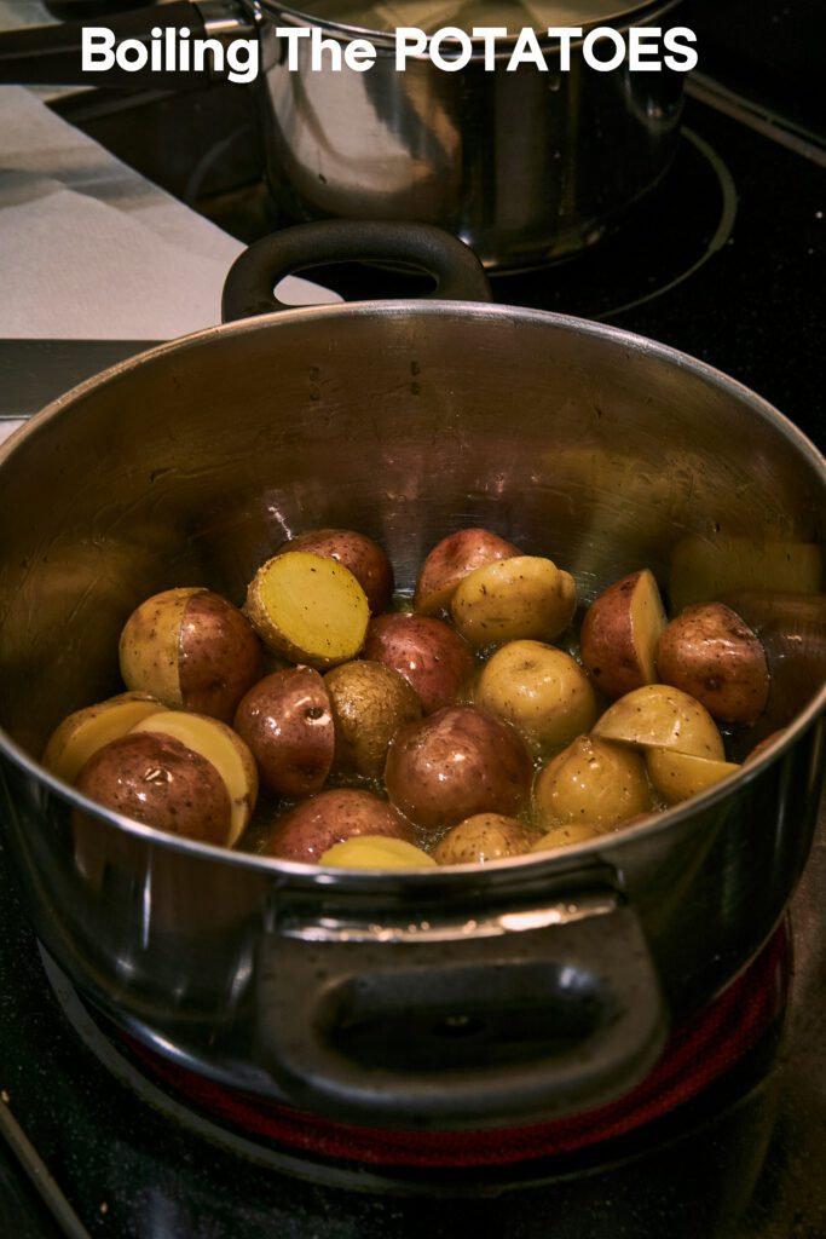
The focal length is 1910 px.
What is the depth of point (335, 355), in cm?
69.0
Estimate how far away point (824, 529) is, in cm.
57.3
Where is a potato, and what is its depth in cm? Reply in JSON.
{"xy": [160, 785], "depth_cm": 55.6}
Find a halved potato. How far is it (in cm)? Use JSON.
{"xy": [214, 754], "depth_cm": 59.4}
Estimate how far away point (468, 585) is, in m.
0.68
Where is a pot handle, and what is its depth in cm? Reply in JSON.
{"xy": [462, 1016], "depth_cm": 46.5}
